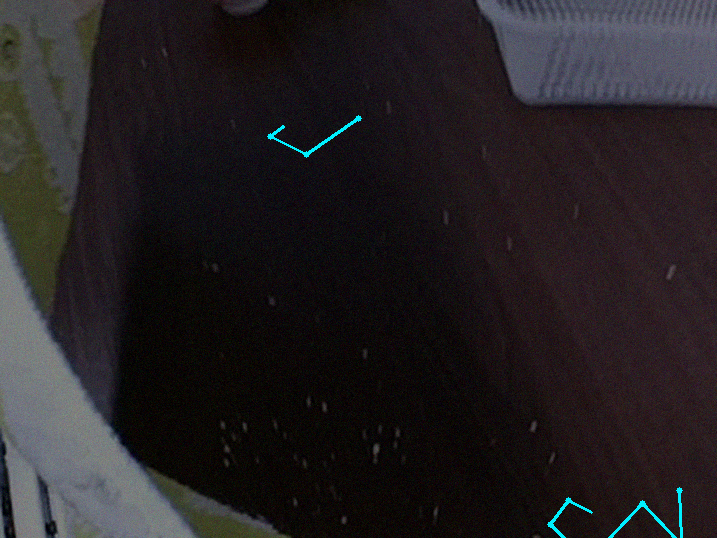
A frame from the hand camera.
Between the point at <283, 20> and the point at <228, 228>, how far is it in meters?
approximately 0.261 m
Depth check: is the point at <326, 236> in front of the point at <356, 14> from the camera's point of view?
yes
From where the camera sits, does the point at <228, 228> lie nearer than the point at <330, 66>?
yes
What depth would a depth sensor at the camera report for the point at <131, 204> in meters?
approximately 0.495 m
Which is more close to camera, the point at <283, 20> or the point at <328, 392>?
the point at <328, 392>
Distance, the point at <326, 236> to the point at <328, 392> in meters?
approximately 0.117 m
